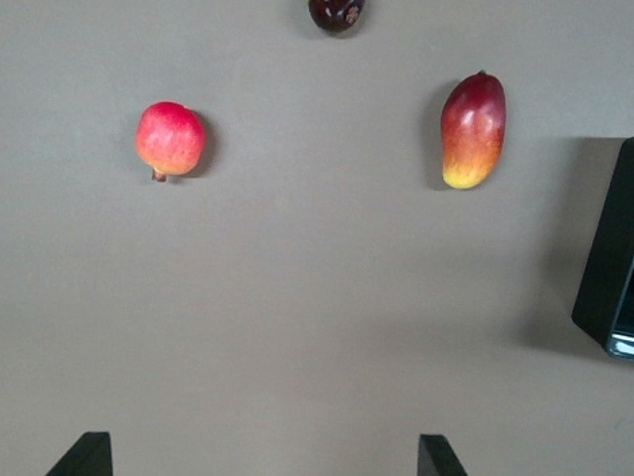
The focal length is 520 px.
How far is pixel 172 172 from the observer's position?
57.6 cm

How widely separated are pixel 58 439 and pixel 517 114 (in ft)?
2.33

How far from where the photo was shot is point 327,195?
2.045 ft

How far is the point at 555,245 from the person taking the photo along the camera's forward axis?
62.1 centimetres

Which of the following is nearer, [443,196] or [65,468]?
[65,468]

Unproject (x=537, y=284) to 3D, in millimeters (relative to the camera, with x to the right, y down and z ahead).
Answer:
(263, 56, 626)

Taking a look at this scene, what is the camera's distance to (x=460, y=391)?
64.4cm

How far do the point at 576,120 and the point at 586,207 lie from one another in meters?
0.10

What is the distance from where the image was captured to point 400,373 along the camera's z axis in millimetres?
644

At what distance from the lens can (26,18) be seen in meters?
0.61

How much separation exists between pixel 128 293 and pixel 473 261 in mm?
427

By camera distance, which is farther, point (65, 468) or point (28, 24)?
point (28, 24)

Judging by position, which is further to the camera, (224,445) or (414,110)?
(224,445)

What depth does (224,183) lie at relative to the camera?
626 mm

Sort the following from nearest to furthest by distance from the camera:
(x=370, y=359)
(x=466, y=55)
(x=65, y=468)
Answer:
(x=65, y=468)
(x=466, y=55)
(x=370, y=359)

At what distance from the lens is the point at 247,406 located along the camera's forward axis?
2.155 feet

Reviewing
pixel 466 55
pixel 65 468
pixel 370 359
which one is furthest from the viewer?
pixel 370 359

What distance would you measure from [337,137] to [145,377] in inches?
15.26

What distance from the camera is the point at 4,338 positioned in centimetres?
65.9

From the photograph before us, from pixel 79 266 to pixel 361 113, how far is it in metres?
0.40

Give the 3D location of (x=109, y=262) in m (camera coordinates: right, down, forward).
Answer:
(-0.261, 0.031, 0.643)

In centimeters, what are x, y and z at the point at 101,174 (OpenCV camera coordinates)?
(-26.4, -7.8, 63.1)

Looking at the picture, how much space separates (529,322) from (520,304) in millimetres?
25
